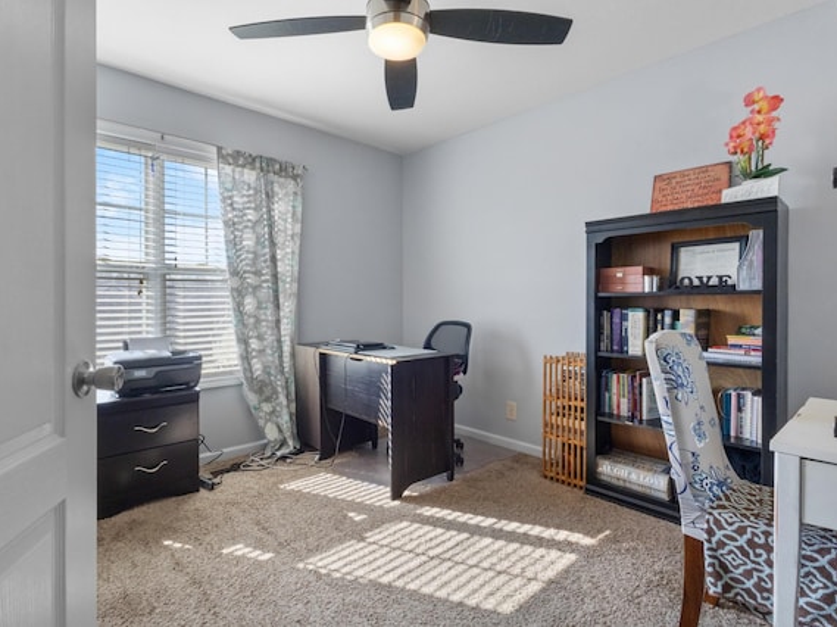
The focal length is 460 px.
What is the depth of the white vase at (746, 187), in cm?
213.7
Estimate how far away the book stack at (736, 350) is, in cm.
220.5
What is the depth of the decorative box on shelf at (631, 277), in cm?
260.5
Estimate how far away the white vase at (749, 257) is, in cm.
216.2
